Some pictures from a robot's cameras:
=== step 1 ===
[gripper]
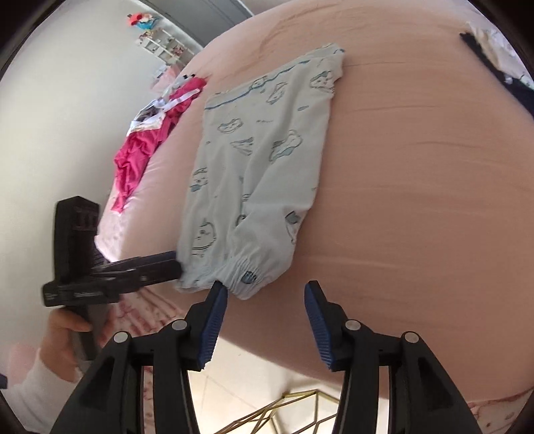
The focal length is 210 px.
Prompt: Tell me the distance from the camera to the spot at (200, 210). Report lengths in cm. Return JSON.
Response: {"estimate_cm": 22.7}

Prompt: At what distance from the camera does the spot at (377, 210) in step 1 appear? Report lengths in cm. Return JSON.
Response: {"estimate_cm": 13.6}

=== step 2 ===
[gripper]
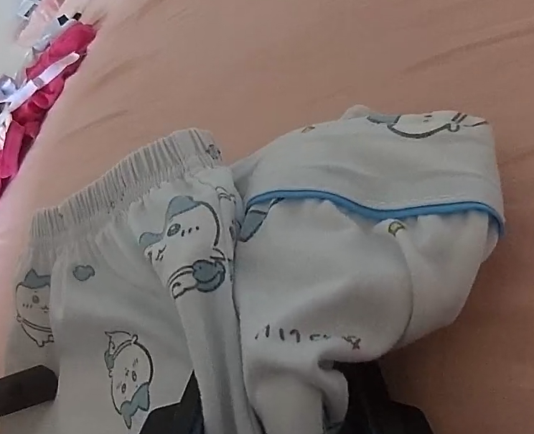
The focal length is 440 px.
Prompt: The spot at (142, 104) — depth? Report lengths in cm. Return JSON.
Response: {"estimate_cm": 29.4}

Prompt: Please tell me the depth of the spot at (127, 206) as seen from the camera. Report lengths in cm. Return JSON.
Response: {"estimate_cm": 16.5}

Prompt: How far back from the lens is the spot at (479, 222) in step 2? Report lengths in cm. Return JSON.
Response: {"estimate_cm": 8.7}

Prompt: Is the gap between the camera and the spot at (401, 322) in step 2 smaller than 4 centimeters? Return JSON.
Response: {"estimate": false}

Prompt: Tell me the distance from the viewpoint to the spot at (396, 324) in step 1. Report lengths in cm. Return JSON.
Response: {"estimate_cm": 10.6}

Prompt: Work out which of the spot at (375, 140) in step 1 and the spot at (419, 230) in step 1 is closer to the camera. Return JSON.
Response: {"estimate": "spot at (419, 230) in step 1"}

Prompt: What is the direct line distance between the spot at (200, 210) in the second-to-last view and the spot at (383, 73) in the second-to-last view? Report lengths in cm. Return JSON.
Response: {"estimate_cm": 27.7}

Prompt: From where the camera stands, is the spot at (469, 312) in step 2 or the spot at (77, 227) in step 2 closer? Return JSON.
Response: {"estimate": "spot at (469, 312) in step 2"}

